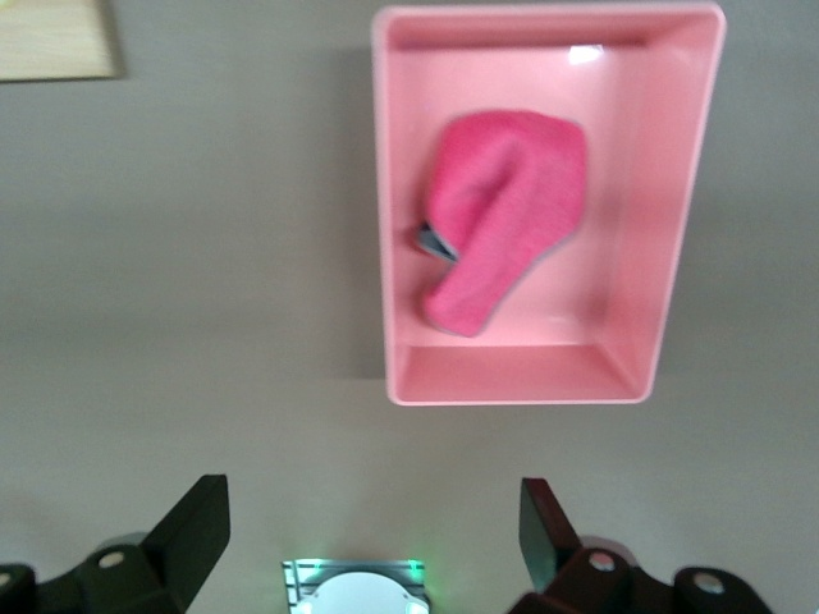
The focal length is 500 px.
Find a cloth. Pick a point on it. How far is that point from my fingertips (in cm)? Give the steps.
Where the fingertips would meet: pixel (380, 489), depth ~ 16.4 cm
Cloth: pixel (500, 211), depth ~ 45.0 cm
Forward = object depth - fingertip depth = 45.0 - 16.4 = 28.6 cm
Right of the fingertips ~ 9.1 cm
Down from the fingertips ~ -14.8 cm
Straight-line distance = sqrt(forward**2 + right**2 + down**2) = sqrt(28.6**2 + 9.1**2 + (-14.8)**2) = 33.5 cm
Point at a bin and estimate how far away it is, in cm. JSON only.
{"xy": [512, 380], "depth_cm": 48.9}
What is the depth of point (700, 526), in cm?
64.6
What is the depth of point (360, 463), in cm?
61.0
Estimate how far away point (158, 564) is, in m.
0.112
